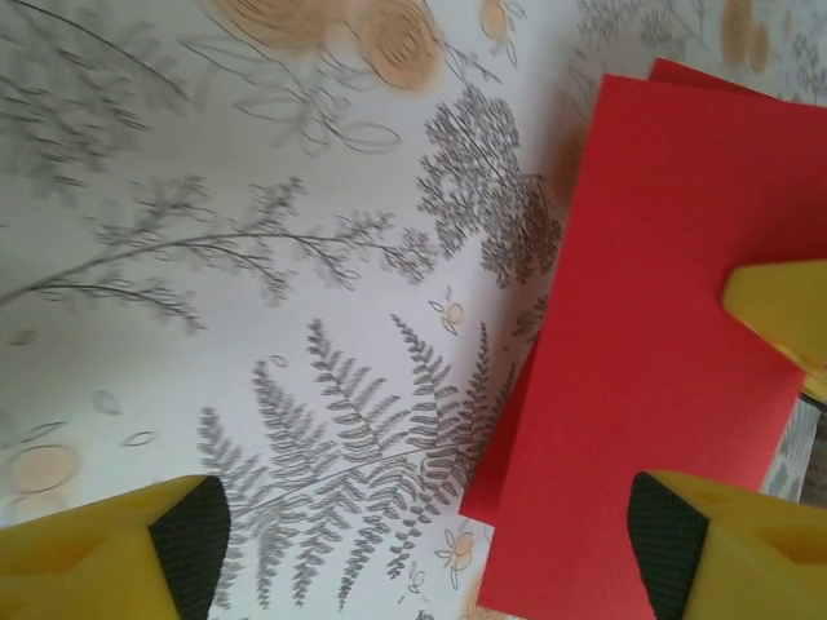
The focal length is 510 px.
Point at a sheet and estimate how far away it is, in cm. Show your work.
Location: (648, 336)
Edge pixels: (546, 321), (795, 403)
Size in the image = √((795 − 546)² + (403 − 321)²) = 262 px
True size ≈ 8.4 cm
Distance from the camera = focal length × true size / size in the image = 510 × 8.4 / 262 = 16.4 cm
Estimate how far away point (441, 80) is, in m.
0.16
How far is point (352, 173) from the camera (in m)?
0.15
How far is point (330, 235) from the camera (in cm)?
14.6
